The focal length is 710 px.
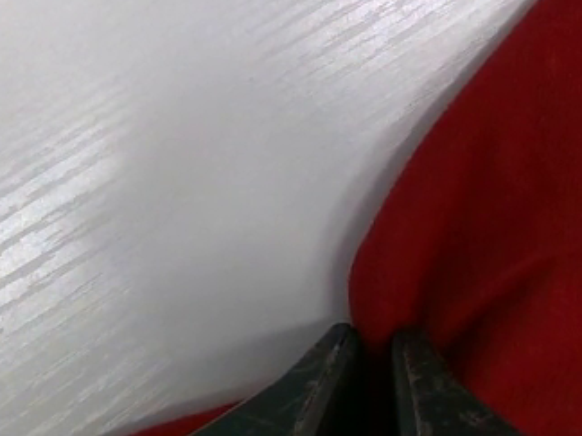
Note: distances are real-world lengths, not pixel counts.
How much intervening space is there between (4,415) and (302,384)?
0.230ft

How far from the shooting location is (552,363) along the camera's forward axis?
0.464 ft

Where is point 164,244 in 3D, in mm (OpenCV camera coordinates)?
(-24, 5, 140)

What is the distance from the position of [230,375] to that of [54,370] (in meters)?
0.03

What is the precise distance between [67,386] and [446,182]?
84 mm

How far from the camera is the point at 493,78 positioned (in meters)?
0.14

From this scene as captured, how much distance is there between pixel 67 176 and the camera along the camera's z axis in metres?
0.14

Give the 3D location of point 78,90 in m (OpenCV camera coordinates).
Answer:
(-0.037, -0.023, 0.133)

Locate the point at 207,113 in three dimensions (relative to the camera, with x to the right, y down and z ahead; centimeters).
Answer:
(-1.5, -1.9, 13.6)

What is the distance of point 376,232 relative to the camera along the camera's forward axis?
14.0 cm

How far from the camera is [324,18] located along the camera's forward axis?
5.33 inches

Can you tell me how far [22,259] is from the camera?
0.14 meters

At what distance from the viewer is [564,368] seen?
142 mm

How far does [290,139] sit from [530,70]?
0.05m

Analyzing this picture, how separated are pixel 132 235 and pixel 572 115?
0.09 meters

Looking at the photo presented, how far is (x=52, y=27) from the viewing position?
0.428ft

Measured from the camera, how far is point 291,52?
0.446 ft

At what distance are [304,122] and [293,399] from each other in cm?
6.0
